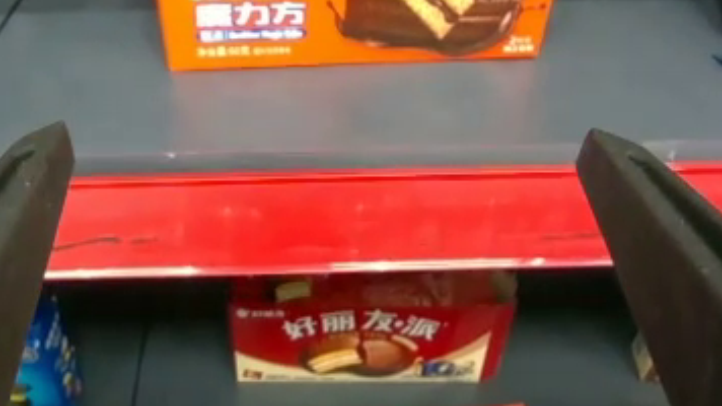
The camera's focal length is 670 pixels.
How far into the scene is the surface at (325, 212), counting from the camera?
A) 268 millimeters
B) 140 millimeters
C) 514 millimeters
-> A
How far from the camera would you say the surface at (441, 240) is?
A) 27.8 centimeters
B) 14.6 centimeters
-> A
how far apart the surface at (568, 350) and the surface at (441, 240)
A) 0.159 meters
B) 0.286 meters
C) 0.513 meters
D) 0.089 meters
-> C
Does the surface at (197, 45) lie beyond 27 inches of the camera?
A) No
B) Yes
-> A
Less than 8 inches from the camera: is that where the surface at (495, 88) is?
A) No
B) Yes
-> A
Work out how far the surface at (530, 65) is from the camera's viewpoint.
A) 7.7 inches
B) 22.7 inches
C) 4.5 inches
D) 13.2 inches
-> D
